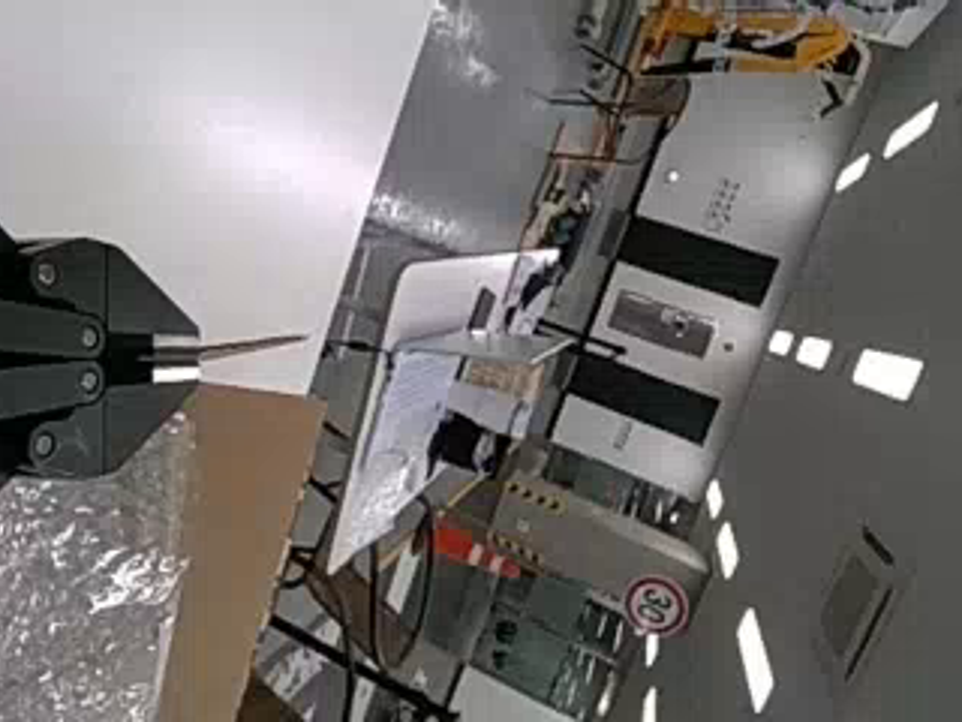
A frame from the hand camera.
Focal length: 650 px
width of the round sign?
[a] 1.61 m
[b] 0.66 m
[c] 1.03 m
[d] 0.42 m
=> [d] 0.42 m
